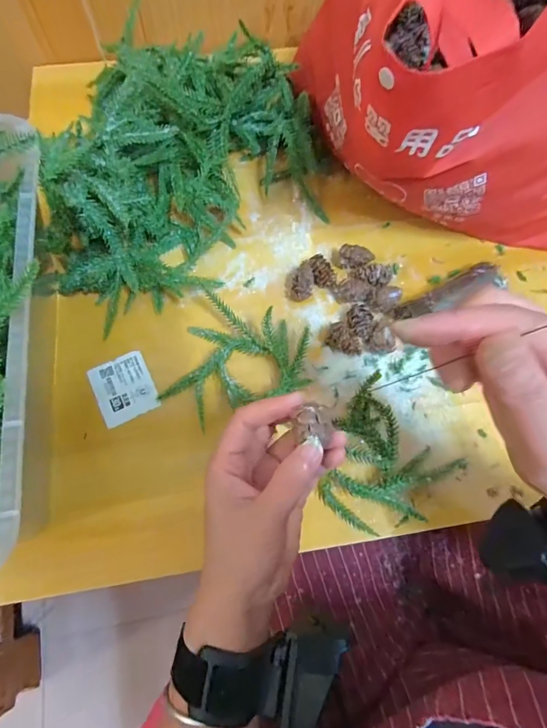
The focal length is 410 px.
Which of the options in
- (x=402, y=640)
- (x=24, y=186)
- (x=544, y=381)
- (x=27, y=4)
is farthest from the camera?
(x=27, y=4)

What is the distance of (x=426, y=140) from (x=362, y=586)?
1.145 ft

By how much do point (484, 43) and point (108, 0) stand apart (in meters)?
0.47

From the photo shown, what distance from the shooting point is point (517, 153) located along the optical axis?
335 mm

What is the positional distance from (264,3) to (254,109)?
198 millimetres

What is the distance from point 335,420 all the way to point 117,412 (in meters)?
0.18

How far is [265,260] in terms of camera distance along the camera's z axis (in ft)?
1.35

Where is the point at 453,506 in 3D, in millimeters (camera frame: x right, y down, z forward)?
(141, 112, 321)

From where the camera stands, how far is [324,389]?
14.31 inches

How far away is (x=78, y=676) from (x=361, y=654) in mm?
678

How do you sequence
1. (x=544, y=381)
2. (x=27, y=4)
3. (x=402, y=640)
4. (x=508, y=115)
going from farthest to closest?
(x=27, y=4), (x=402, y=640), (x=508, y=115), (x=544, y=381)

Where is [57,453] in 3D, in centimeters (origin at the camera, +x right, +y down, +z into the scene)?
(-17.6, 7.3, 33.4)

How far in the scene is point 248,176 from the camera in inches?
17.88

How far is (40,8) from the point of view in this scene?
474mm

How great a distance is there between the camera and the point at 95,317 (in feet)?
1.26

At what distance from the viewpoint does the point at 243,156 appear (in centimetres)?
46.7

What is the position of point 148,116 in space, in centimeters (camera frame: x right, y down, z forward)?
(-11.6, -22.9, 38.0)

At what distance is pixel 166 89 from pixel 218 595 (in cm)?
40.5

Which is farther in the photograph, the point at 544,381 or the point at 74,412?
the point at 74,412

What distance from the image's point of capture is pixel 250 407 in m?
0.24

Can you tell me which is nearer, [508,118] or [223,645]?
[223,645]

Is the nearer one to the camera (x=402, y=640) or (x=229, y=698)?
(x=229, y=698)

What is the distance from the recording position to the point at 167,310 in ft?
1.27
